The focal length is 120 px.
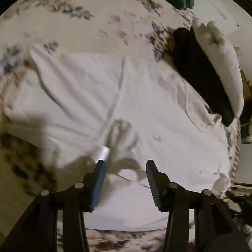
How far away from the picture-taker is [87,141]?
5.75 inches

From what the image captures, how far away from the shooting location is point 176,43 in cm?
26.2

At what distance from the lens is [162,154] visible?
0.19 m

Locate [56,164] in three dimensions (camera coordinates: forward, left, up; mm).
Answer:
(126, 88, -48)

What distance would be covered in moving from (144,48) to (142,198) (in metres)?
0.28

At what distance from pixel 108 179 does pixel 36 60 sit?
207 mm

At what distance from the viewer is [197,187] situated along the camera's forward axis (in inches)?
9.01

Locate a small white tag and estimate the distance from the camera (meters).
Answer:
(102, 152), 0.153 meters

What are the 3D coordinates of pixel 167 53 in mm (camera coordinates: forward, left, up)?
(237, -101, 179)

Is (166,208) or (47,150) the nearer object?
(166,208)

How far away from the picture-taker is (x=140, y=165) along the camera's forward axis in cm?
17.4

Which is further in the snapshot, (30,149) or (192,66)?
(192,66)

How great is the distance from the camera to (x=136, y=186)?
164 mm

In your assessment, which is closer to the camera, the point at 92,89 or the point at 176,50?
the point at 92,89

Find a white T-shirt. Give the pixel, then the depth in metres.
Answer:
[143,108], 0.187 metres

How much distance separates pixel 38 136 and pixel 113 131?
10.2 centimetres

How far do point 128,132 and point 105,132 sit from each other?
3.3 cm

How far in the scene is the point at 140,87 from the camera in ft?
0.62

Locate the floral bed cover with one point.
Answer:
(85,23)

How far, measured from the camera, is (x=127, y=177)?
0.519 ft

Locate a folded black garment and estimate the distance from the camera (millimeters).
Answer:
(199,73), 227 millimeters
